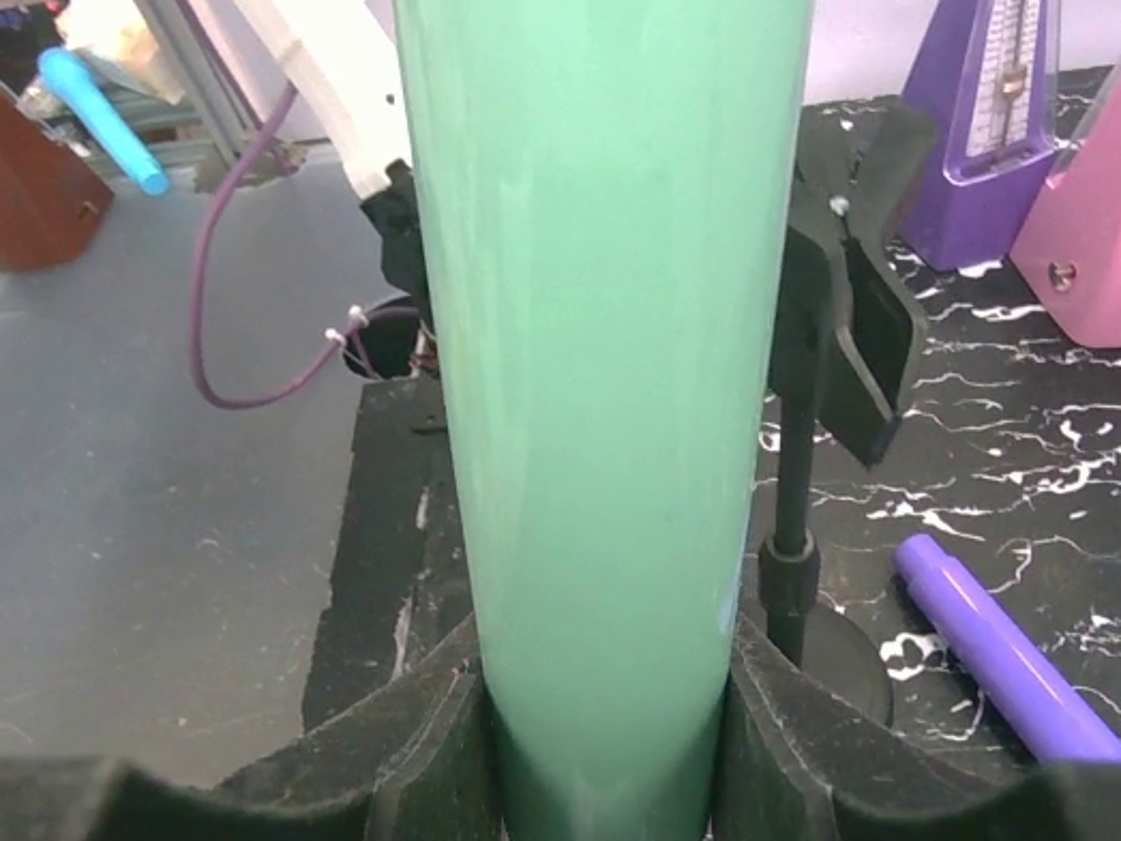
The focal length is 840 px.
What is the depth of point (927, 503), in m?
0.493
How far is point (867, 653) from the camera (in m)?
0.440
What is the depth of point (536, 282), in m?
0.067
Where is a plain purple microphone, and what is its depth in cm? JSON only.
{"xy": [1042, 709], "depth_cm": 38.3}
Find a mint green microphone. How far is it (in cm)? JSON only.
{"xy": [605, 129], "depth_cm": 6.0}
